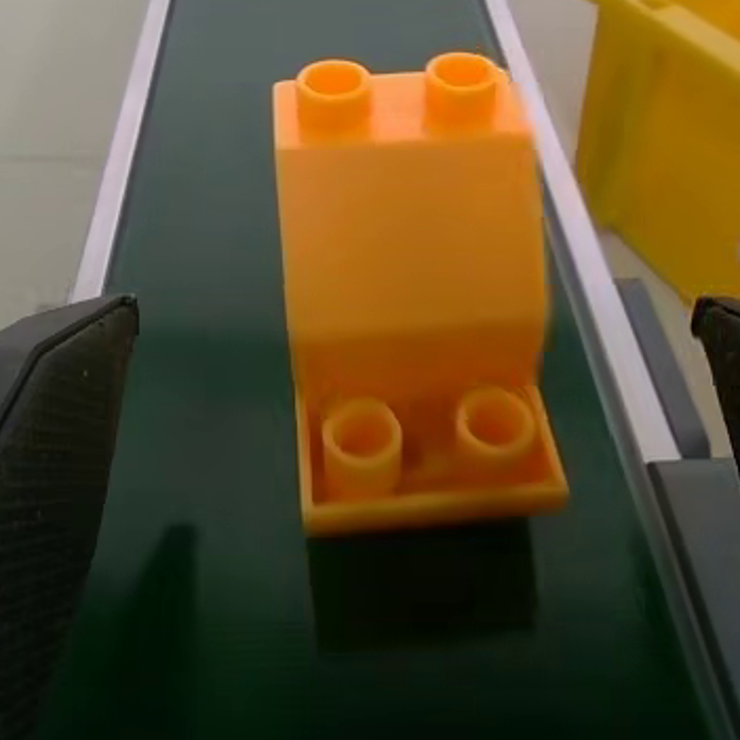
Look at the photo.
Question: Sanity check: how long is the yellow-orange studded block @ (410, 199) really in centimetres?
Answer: 5.4cm

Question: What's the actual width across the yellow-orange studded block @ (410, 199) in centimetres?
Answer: 3.0cm

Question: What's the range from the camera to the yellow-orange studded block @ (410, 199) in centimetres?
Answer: 9.5cm

